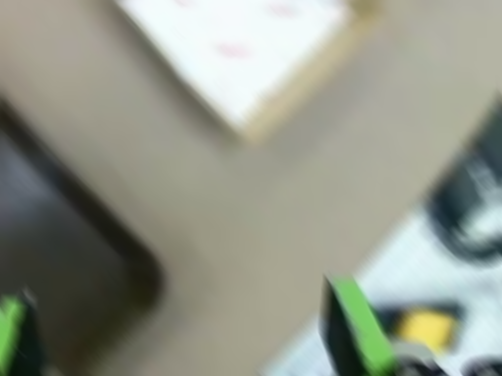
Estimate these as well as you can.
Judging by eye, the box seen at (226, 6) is 331 mm from the camera.
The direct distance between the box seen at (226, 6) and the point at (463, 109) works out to 207 mm.
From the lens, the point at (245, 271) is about 359 mm away.
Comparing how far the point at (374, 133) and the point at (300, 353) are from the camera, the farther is the point at (300, 353).
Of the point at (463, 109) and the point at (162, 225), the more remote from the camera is the point at (463, 109).
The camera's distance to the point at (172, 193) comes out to 337 mm.
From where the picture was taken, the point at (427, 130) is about 390 mm away.
